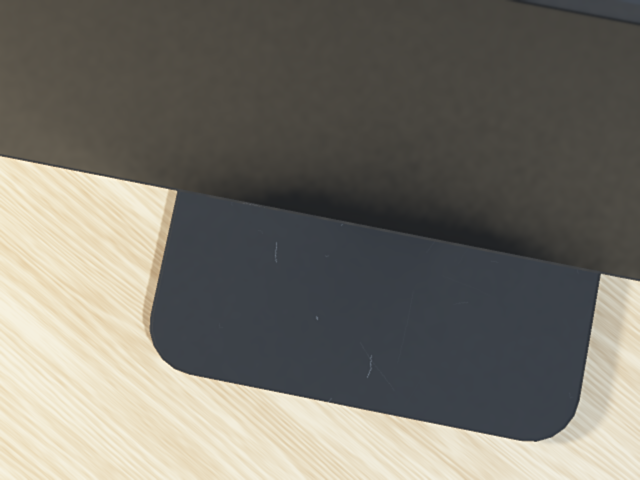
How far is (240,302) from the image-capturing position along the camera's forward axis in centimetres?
55.8

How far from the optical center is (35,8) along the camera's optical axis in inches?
9.91

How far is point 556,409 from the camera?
21.70 inches

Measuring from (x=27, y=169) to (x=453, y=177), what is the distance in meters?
0.302

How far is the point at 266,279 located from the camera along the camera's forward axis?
560 millimetres

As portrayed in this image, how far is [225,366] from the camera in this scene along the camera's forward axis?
554mm

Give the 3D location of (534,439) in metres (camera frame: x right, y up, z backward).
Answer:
(0.107, -0.099, -0.550)

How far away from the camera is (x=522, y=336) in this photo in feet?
1.823

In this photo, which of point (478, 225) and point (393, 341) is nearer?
point (478, 225)

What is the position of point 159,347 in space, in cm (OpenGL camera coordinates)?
(-8.1, -5.4, -55.6)

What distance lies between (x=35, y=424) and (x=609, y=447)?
291mm

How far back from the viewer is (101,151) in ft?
1.413

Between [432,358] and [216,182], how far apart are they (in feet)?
0.543

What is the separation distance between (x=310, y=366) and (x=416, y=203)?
17.2 cm

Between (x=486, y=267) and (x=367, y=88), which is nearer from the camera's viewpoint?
(x=367, y=88)

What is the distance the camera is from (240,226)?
22.17 inches

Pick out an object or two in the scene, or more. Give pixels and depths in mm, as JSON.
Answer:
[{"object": "monitor", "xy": [366, 150], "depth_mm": 332}]
